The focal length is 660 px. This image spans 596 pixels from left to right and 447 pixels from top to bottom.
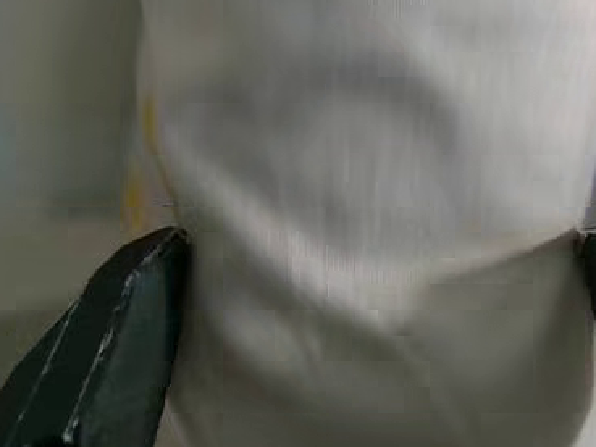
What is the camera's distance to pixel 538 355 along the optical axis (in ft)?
0.318

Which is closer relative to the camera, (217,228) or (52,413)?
(52,413)

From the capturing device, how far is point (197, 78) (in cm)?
10.3

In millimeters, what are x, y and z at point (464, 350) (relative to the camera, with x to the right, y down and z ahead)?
(23, 18, 94)

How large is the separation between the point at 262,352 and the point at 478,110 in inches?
1.80

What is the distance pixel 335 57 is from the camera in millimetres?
88

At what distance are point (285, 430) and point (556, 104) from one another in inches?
2.42

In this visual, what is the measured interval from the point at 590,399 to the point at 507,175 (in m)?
0.038

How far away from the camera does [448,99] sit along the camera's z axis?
0.088 m

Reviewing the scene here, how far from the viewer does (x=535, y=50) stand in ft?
0.290

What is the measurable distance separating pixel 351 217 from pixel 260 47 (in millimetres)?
27

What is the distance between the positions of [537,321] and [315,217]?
0.118 ft

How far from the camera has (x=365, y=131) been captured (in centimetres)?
8.9

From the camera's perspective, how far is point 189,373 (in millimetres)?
103

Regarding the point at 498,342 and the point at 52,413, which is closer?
the point at 52,413

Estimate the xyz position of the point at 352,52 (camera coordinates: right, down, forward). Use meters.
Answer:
(0.007, -0.023, 0.087)

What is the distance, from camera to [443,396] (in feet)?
0.312

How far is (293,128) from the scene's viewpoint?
92 mm

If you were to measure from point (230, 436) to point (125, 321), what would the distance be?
3.2 centimetres

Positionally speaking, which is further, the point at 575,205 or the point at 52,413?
the point at 575,205

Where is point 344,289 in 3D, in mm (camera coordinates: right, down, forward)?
(6, 9, 93)
